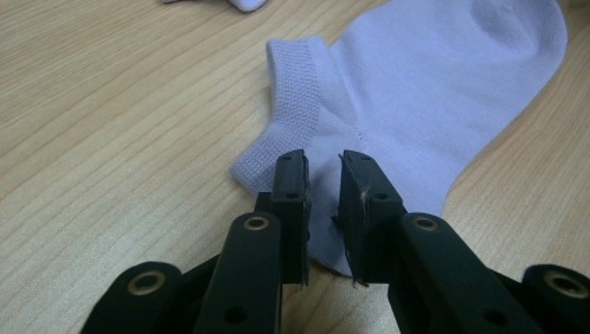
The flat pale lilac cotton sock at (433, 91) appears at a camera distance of 5.3 inches.
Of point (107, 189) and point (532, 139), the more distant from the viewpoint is point (532, 139).
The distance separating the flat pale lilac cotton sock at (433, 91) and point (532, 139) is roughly 1.9 inches.
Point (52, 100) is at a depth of 4.8 inches.
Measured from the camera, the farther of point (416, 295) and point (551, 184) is point (551, 184).
